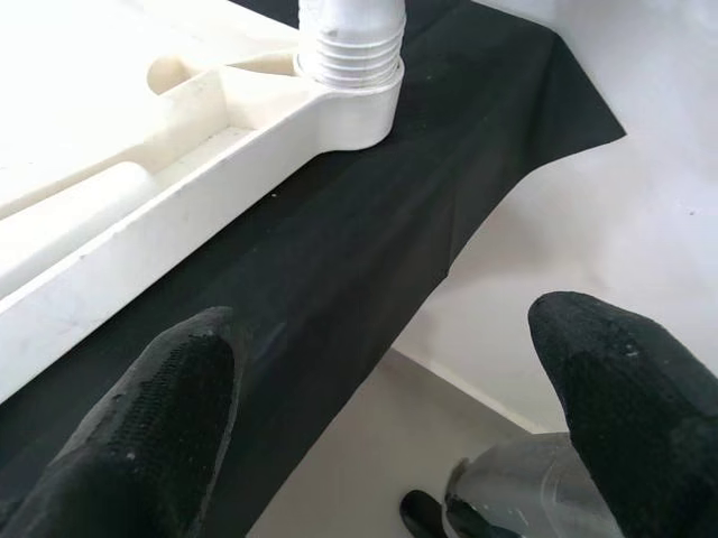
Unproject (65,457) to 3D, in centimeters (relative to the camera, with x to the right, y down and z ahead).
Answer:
(-3.9, 2.5, 6.0)

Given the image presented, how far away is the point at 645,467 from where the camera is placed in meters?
0.066

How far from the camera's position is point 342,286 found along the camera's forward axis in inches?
9.13

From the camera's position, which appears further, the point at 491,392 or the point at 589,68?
the point at 491,392

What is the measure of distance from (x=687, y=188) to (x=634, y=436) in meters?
0.479

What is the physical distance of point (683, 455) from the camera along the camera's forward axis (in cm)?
6.0

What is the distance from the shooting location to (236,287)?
8.43 inches

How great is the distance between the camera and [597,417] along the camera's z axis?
77 millimetres

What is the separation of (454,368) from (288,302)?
78.7 cm

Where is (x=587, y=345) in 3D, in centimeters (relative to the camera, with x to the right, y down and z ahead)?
(4.0, 1.3, 8.0)

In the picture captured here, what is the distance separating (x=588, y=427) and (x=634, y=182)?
476mm

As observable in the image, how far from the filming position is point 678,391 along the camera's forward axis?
64mm

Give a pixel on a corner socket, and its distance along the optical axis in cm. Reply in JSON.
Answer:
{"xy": [361, 119], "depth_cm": 26.5}

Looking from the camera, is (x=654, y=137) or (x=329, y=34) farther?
(x=654, y=137)

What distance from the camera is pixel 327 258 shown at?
232mm

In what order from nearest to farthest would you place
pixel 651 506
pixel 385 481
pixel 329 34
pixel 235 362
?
pixel 651 506 → pixel 235 362 → pixel 329 34 → pixel 385 481

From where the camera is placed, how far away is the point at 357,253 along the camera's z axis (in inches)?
9.42
